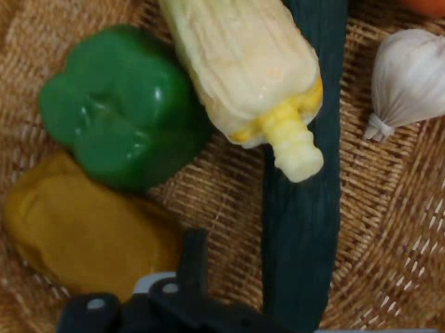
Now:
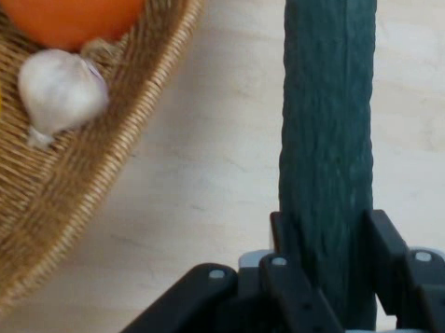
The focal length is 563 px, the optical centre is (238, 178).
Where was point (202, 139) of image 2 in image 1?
out of view
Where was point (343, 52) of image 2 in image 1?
out of view
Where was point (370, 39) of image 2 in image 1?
out of view
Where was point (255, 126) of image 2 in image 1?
out of view
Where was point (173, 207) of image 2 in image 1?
out of view
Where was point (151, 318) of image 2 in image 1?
on the gripper
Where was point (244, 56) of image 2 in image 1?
out of view
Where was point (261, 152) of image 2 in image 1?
out of view
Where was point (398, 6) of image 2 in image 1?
out of view
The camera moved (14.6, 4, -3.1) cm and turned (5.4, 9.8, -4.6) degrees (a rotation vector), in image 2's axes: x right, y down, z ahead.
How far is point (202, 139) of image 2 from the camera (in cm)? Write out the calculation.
Same point in image 1: out of view, so can't triangulate
Depth by eye ≈ 37.2 cm
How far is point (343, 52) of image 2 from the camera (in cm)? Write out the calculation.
Same point in image 1: out of view, so can't triangulate
Depth by eye ≈ 18.9 cm
